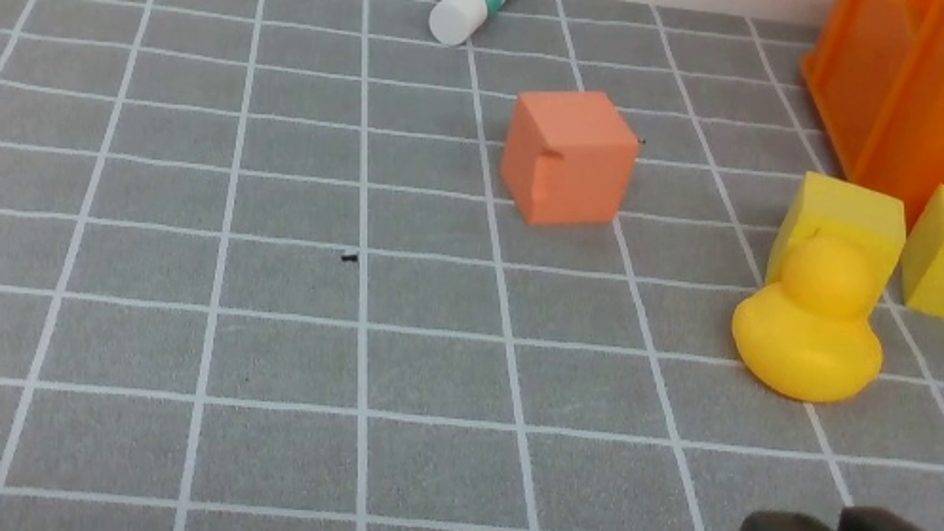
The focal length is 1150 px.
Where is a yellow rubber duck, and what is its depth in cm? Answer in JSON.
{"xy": [813, 330], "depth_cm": 38.0}
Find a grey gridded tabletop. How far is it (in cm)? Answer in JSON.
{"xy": [155, 402], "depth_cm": 35.0}
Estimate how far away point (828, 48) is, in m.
0.53
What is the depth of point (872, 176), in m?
0.47
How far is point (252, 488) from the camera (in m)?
0.33
